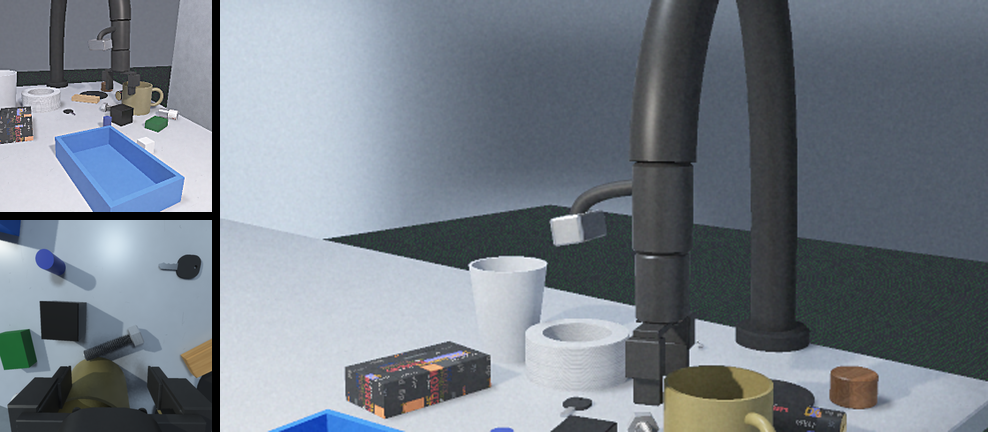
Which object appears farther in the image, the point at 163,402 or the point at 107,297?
the point at 107,297

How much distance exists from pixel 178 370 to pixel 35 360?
0.696ft

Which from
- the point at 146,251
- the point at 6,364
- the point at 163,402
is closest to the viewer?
the point at 163,402

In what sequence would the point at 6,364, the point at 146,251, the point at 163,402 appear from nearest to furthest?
the point at 163,402 → the point at 146,251 → the point at 6,364

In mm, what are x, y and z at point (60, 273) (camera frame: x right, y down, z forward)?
(-59, -68, 169)

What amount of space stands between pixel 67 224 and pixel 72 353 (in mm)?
171

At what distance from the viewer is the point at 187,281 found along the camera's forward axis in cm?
16.8

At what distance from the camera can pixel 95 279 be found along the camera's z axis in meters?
0.175

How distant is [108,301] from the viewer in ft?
0.587

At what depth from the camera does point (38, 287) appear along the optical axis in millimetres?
181

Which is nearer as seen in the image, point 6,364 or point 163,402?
point 163,402

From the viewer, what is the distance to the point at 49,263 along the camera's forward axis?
141mm

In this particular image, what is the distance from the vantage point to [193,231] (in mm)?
157

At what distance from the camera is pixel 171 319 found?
0.586 feet

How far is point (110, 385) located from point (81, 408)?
95 millimetres

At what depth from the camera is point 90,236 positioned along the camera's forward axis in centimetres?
16.5

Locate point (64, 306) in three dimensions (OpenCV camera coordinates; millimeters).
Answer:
(-44, -20, 141)

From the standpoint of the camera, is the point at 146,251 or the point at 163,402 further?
the point at 146,251

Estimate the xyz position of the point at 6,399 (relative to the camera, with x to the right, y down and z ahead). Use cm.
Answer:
(-16.6, 12.2, 22.0)

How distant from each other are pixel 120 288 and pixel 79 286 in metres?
0.055

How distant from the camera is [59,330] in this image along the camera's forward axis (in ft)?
0.479

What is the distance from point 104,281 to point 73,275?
42mm

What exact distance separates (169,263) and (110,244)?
78 millimetres
